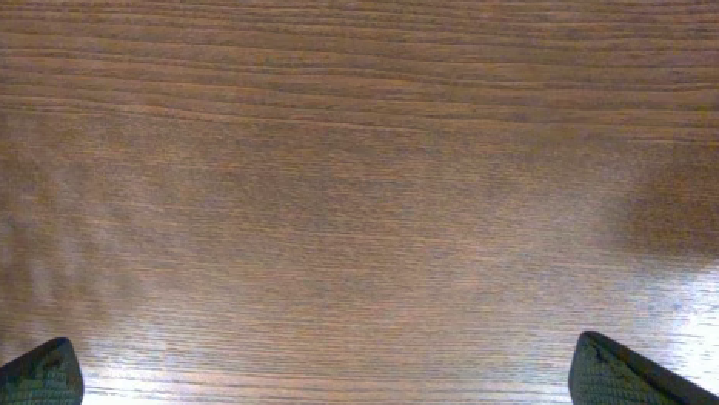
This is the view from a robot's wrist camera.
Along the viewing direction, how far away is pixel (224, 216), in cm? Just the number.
24.9
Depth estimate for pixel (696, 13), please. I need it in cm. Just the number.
21.1
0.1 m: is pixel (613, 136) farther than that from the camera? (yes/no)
yes
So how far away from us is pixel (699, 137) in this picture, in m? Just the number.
0.225
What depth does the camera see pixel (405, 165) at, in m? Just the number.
0.237
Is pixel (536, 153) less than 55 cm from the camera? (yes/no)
yes
